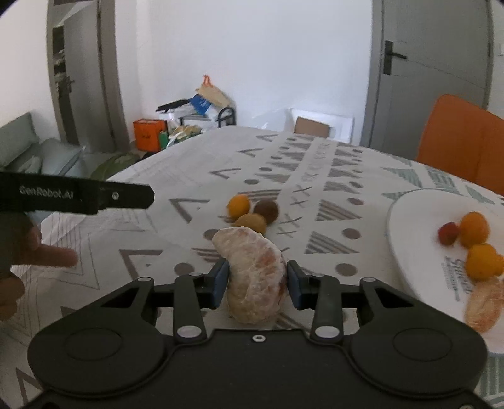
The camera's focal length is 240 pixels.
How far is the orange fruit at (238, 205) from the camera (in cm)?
24.0
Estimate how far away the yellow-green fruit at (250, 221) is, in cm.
21.4
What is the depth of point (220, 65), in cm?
166.0
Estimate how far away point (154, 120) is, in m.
2.18
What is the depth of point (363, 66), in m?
1.22
